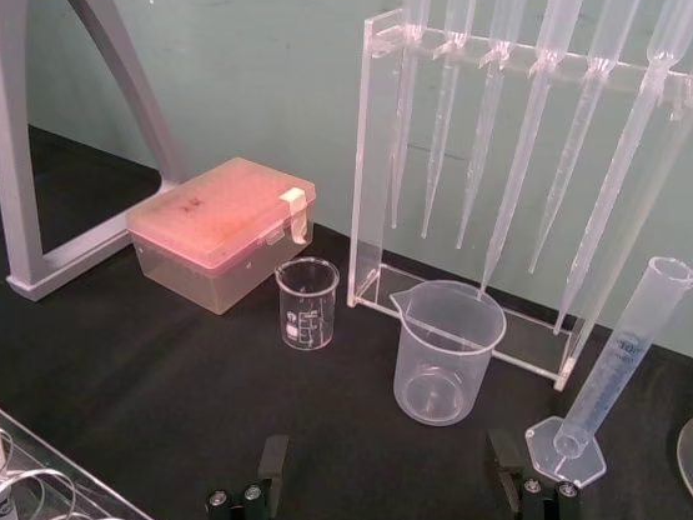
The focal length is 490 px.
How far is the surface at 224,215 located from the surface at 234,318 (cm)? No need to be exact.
Roughly 7 cm in a straight line.
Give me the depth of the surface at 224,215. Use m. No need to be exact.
The depth is 0.35 m.
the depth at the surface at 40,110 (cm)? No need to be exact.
It's roughly 106 cm from the lens.
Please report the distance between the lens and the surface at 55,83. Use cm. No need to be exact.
Its depth is about 98 cm.
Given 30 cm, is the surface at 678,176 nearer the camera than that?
no
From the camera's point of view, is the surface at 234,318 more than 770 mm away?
no
